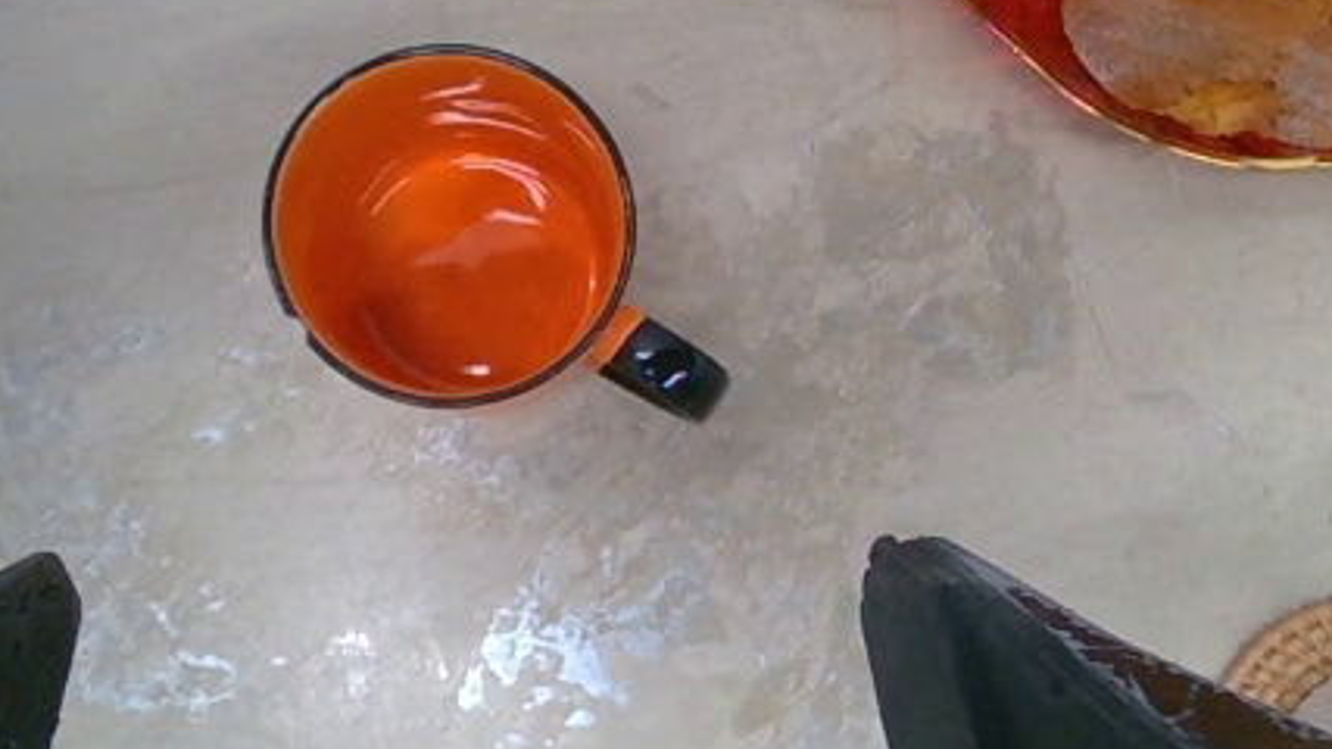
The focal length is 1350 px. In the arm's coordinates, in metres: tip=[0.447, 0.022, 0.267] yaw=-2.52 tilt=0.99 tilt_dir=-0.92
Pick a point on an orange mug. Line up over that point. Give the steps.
Orange mug: pixel (453, 182)
Spot straight below the gripper: (560, 563)
Offset right in the image ≈ -0.032 m
Offset up in the image ≈ 0.112 m
Image right, in the arm's axes = (cos(yaw), sin(yaw)) = (cos(-2.52), sin(-2.52)) = (-0.813, -0.582)
Image up, in the arm's axes = (-sin(yaw), cos(yaw)) = (0.582, -0.813)
Move = offset right · image right + offset up · image up = -0.032 · (-0.813, -0.582) + 0.112 · (0.582, -0.813) = (0.091, -0.072) m
New position = tip + move = (0.447, 0.022) + (0.091, -0.072) = (0.538, -0.050) m
Length of the move = √(0.091² + (-0.072)²) = 0.116 m
Lined up already (within 0.02 m)? 0.116 ≥ 0.02, so no
